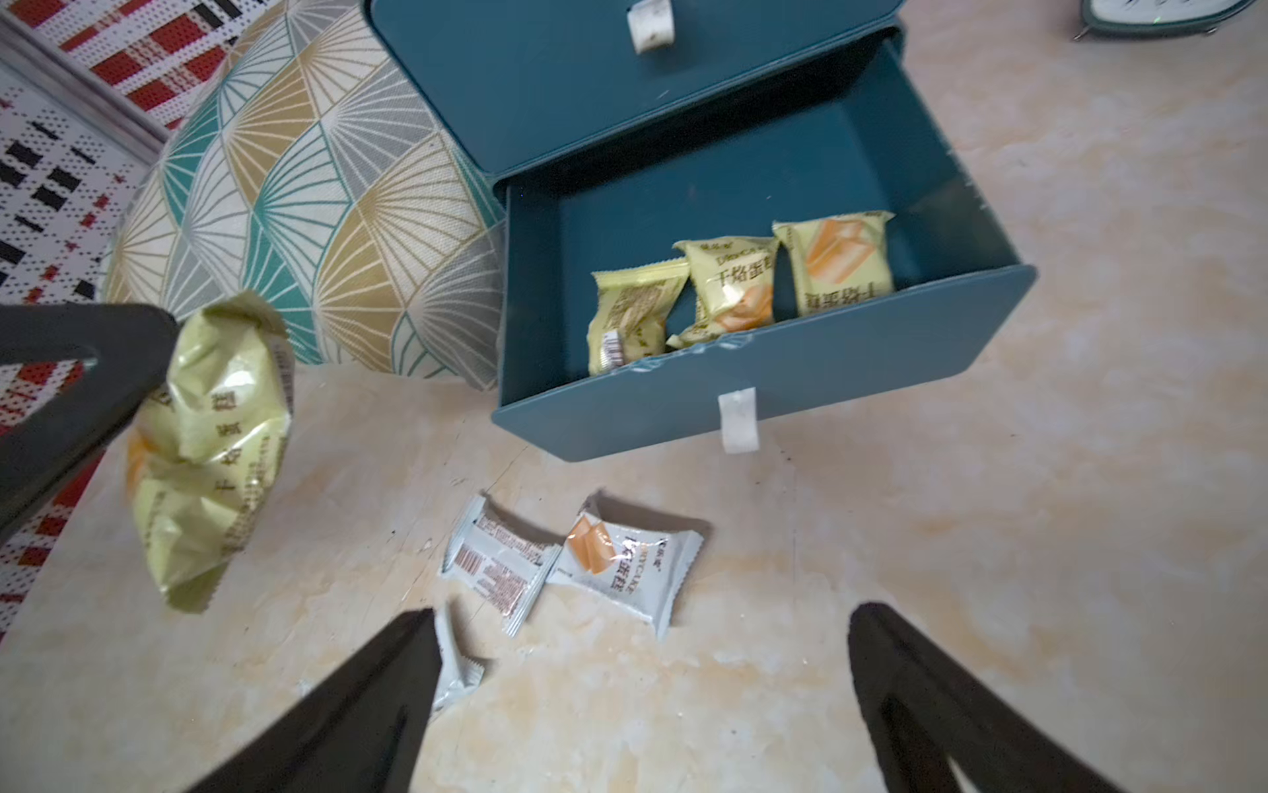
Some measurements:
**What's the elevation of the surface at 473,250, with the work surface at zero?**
roughly 10.0 cm

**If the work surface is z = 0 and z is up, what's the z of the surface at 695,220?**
roughly 8.3 cm

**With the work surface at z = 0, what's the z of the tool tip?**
roughly 17.0 cm

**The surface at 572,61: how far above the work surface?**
roughly 18.3 cm

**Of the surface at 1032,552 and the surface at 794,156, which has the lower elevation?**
the surface at 1032,552

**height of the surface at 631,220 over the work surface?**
roughly 8.6 cm

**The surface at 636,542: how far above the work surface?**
roughly 1.8 cm

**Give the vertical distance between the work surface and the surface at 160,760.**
roughly 0.0 cm

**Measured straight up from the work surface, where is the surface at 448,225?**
roughly 11.2 cm

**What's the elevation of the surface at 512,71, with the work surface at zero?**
roughly 18.9 cm

